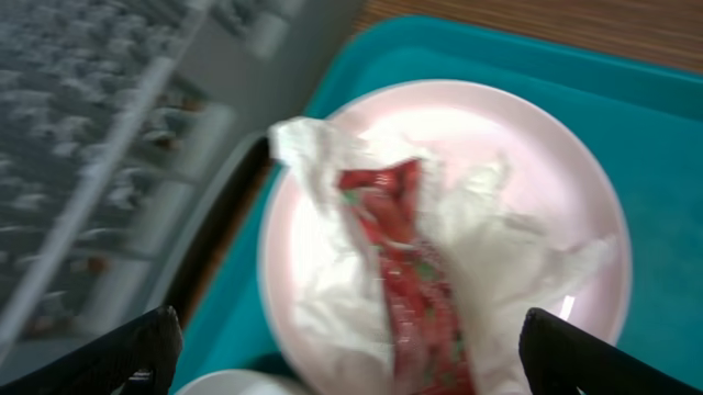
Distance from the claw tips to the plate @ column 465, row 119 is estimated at 5.6 in.
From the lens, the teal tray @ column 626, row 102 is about 7.1 in away.
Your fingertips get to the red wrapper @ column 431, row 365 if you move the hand 1.3 in right, 2.0 in down and 1.2 in forward.
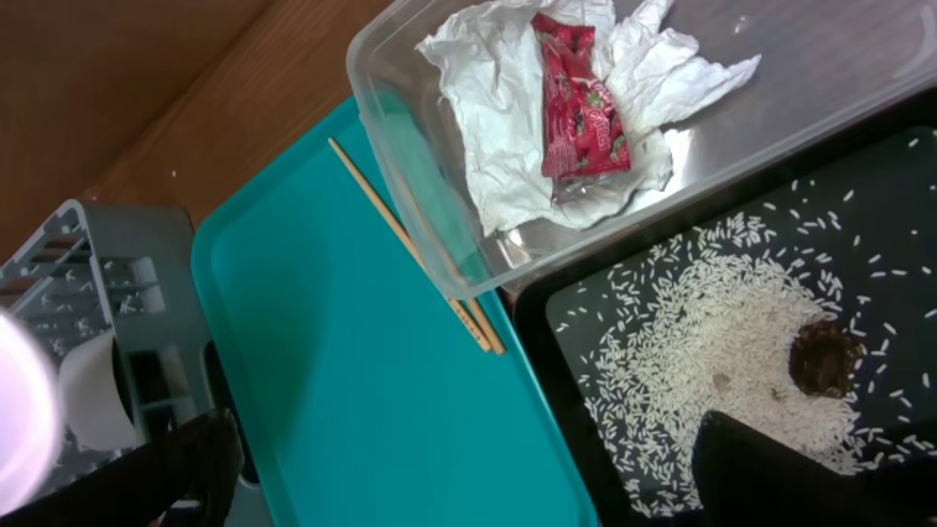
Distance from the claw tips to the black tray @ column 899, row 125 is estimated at 12.3 in.
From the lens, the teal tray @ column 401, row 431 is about 15.8 in away.
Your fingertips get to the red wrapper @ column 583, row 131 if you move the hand 2.8 in right, 0.9 in up and 8.9 in forward.
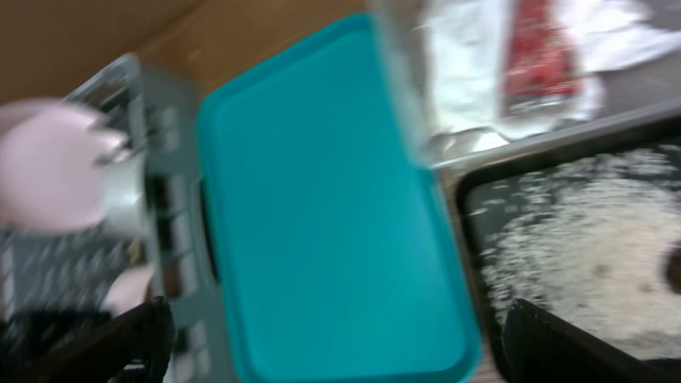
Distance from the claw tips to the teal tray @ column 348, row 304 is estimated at 12.1 in.
